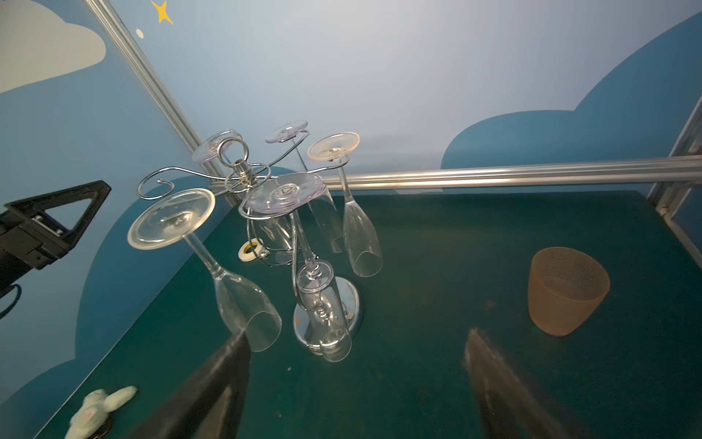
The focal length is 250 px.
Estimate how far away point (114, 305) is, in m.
0.656
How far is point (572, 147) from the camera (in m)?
0.517
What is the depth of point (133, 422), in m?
0.455
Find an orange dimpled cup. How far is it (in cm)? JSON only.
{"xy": [569, 279], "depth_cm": 34.1}
